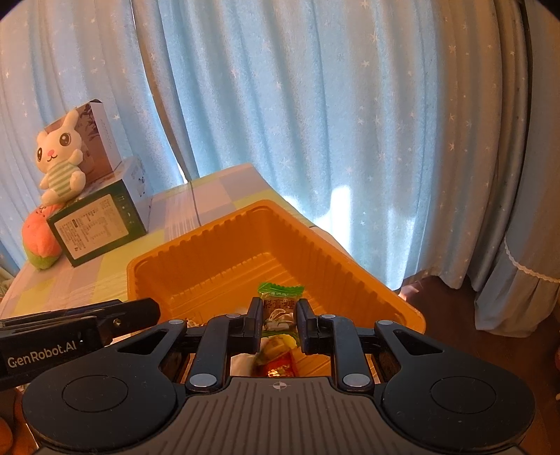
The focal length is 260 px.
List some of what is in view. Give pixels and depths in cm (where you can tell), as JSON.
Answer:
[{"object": "pink-green plush", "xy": [40, 242]}, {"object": "green-and-white wrapped candy", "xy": [280, 307], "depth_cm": 13.5}]

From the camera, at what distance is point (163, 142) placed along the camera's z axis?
0.63 meters

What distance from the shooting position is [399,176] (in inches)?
29.83

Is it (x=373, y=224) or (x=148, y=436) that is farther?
(x=373, y=224)

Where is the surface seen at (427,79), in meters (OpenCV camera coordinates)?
(0.438, -0.478, 0.569)

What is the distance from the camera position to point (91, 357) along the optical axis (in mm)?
56

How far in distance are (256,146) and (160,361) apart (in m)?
0.73

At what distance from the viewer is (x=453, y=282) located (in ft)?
3.45

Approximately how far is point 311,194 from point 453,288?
2.944 ft

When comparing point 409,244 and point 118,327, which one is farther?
point 409,244

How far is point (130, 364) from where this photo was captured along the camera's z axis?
5.7 centimetres

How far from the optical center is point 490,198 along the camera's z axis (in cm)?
79.8

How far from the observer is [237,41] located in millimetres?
527

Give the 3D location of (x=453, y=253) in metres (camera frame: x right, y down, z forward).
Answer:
(0.795, 0.052, 1.006)

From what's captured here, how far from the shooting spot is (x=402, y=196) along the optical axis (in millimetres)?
797

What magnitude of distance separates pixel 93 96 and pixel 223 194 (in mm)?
565

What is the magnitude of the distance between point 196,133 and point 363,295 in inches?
26.41

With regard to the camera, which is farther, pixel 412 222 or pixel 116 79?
pixel 412 222
